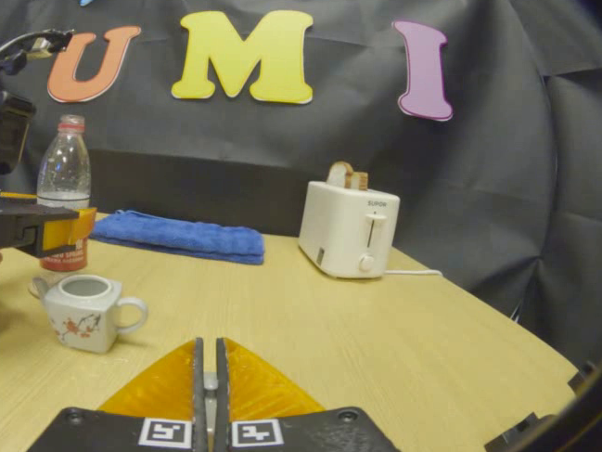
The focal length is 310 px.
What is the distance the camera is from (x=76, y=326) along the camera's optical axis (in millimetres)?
173

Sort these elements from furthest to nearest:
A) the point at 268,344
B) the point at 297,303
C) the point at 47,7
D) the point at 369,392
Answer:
the point at 47,7 → the point at 297,303 → the point at 268,344 → the point at 369,392

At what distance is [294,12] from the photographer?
594mm

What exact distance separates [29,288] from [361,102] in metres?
0.75

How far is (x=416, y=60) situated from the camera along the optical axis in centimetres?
59.8

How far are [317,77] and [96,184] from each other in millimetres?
647

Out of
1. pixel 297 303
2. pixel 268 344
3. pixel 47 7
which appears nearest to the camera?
pixel 268 344

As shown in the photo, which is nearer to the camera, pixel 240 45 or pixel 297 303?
pixel 297 303

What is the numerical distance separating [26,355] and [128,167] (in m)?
0.61

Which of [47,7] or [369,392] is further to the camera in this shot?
[47,7]

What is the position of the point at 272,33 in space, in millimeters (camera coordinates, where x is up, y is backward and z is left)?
(543, -604, 33)

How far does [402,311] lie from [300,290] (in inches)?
6.31

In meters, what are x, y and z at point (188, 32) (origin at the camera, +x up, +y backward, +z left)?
(0.593, -0.596, 0.258)

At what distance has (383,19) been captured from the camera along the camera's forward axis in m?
0.59

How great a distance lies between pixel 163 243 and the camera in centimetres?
48.7

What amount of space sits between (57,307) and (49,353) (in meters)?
0.06

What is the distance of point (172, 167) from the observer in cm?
65.0

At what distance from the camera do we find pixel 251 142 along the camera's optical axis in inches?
25.84

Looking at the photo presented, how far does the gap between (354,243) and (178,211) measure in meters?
0.44

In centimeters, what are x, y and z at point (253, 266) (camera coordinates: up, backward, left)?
(-8.1, -51.0, 8.0)

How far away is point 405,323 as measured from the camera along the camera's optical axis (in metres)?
0.37

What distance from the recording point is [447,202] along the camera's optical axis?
717mm
